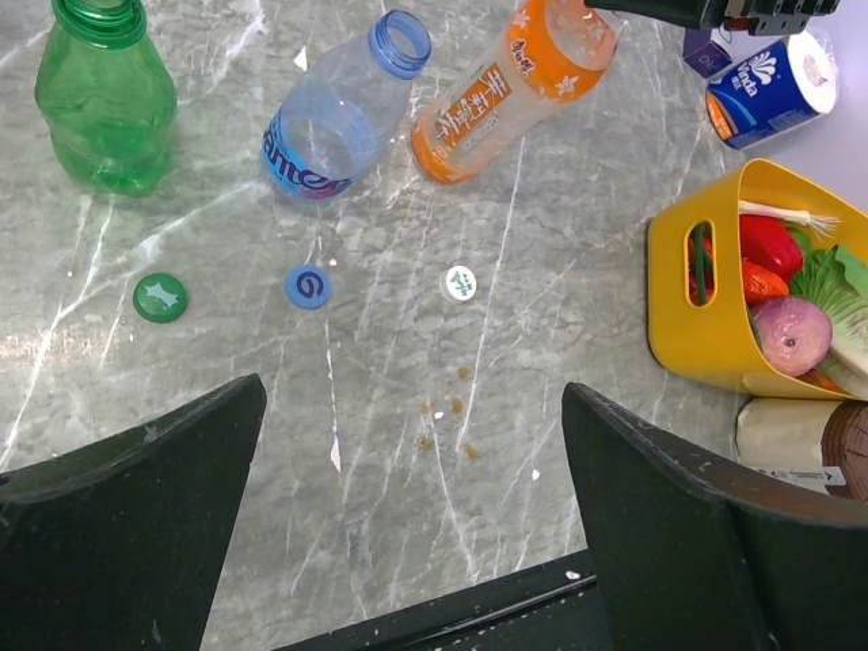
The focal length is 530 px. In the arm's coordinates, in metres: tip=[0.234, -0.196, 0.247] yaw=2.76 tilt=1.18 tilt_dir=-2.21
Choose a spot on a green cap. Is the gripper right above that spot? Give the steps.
Green cap: at (160, 294)
Spot straight below the gripper: (239, 423)
Gap right in the image: about -0.056 m
Gap up in the image: about 0.076 m
Image right, in the arm's axes = (cos(yaw), sin(yaw)) = (cos(2.76), sin(2.76)) = (-0.928, 0.372)
Image up, in the arm's axes = (-sin(yaw), cos(yaw)) = (-0.372, -0.928)
Move = gap right * image right + gap up * image up = -0.056 * (-0.928, 0.372) + 0.076 * (-0.372, -0.928) = (0.024, -0.091) m
Goal = tip + move = (0.234, -0.196) + (0.024, -0.091) = (0.258, -0.287) m
Length of the move = sqrt(0.024^2 + (-0.091)^2) = 0.094 m
Lined up (within 0.02 m)? 0.094 >= 0.02, so no
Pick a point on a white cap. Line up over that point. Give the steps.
White cap: at (456, 281)
Spot straight below the gripper: (239, 423)
Gap right in the image: about 0.158 m
Gap up in the image: about 0.120 m
Image right, in the arm's axes = (cos(yaw), sin(yaw)) = (cos(2.76), sin(2.76)) = (-0.928, 0.372)
Image up, in the arm's axes = (-sin(yaw), cos(yaw)) = (-0.372, -0.928)
Move = gap right * image right + gap up * image up = 0.158 * (-0.928, 0.372) + 0.120 * (-0.372, -0.928) = (-0.191, -0.053) m
Goal = tip + move = (0.234, -0.196) + (-0.191, -0.053) = (0.043, -0.249) m
Length of the move = sqrt((-0.191)^2 + (-0.053)^2) = 0.198 m
Lined up to begin with (within 0.02 m)? 0.198 >= 0.02, so no
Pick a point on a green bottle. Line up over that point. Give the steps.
Green bottle: at (103, 94)
Spot straight below the gripper: (239, 423)
Gap right in the image: about -0.094 m
Gap up in the image: about 0.137 m
Image right, in the arm's axes = (cos(yaw), sin(yaw)) = (cos(2.76), sin(2.76)) = (-0.928, 0.372)
Image up, in the arm's axes = (-sin(yaw), cos(yaw)) = (-0.372, -0.928)
Move = gap right * image right + gap up * image up = -0.094 * (-0.928, 0.372) + 0.137 * (-0.372, -0.928) = (0.036, -0.162) m
Goal = tip + move = (0.234, -0.196) + (0.036, -0.162) = (0.270, -0.358) m
Length of the move = sqrt(0.036^2 + (-0.162)^2) = 0.166 m
Lined up to begin with (within 0.02 m)? 0.166 >= 0.02, so no
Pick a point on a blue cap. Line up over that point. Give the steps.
Blue cap: at (305, 285)
Spot straight below the gripper: (239, 423)
Gap right in the image: about 0.034 m
Gap up in the image: about 0.097 m
Image right, in the arm's axes = (cos(yaw), sin(yaw)) = (cos(2.76), sin(2.76)) = (-0.928, 0.372)
Image up, in the arm's axes = (-sin(yaw), cos(yaw)) = (-0.372, -0.928)
Move = gap right * image right + gap up * image up = 0.034 * (-0.928, 0.372) + 0.097 * (-0.372, -0.928) = (-0.068, -0.077) m
Goal = tip + move = (0.234, -0.196) + (-0.068, -0.077) = (0.166, -0.273) m
Length of the move = sqrt((-0.068)^2 + (-0.077)^2) = 0.103 m
Lined up to begin with (within 0.02 m)? 0.103 >= 0.02, so no
